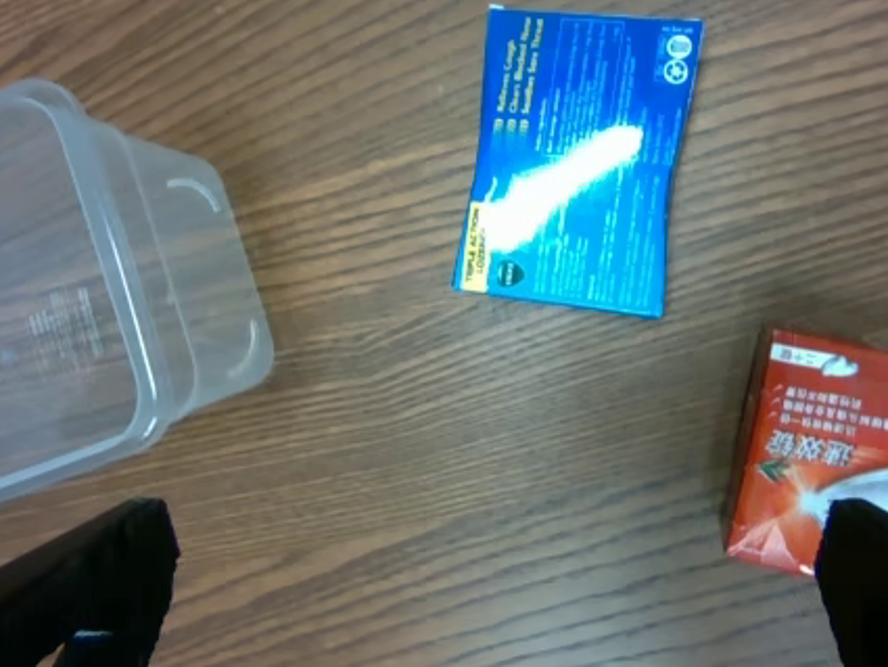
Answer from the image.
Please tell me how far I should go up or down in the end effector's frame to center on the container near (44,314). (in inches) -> down by 3.4
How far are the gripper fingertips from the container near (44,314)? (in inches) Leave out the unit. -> 13.4
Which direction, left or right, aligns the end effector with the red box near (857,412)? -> right
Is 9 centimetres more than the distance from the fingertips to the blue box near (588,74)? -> nope
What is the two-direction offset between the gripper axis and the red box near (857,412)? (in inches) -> right by 5.1, down by 2.6
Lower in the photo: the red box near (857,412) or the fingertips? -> the fingertips
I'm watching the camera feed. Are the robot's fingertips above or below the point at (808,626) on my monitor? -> above
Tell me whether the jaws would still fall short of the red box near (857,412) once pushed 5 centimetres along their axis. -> yep
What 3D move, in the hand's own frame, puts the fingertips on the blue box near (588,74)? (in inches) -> right by 1.4, up by 1.5, forward by 7.6
